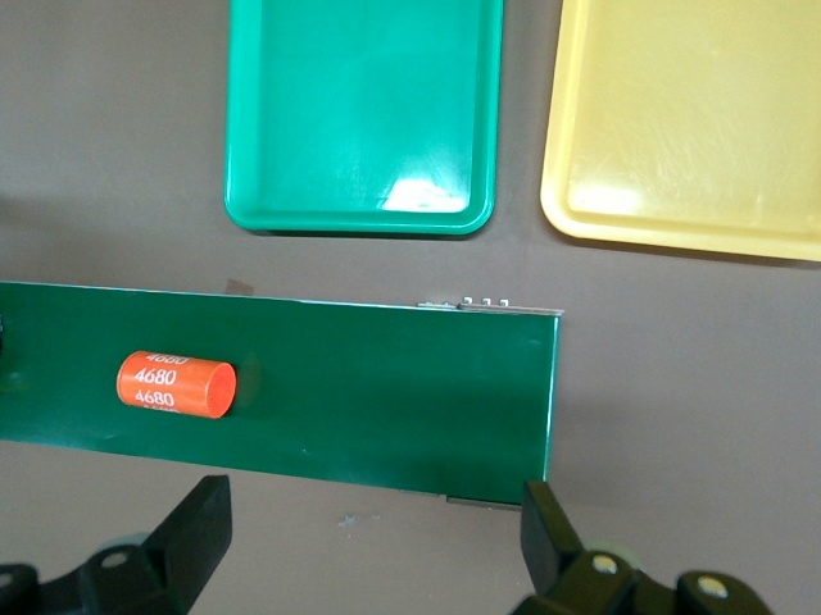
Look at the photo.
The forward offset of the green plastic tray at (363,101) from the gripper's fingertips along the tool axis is thirty-three centimetres.
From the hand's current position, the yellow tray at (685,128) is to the right.
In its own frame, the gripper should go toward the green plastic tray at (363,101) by three centimetres left and twenty-two centimetres up.
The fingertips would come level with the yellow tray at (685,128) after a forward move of twenty-eight centimetres.
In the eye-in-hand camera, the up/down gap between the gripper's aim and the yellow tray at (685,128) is eighteen centimetres up.
